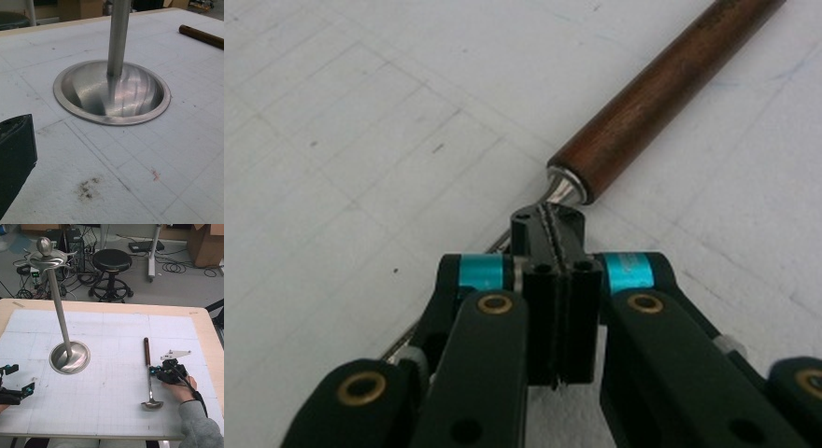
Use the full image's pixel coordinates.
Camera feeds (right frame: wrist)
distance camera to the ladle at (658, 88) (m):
0.13
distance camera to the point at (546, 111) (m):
0.14
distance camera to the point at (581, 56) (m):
0.15
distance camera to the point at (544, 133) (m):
0.13
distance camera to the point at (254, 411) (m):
0.09
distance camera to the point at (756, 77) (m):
0.14
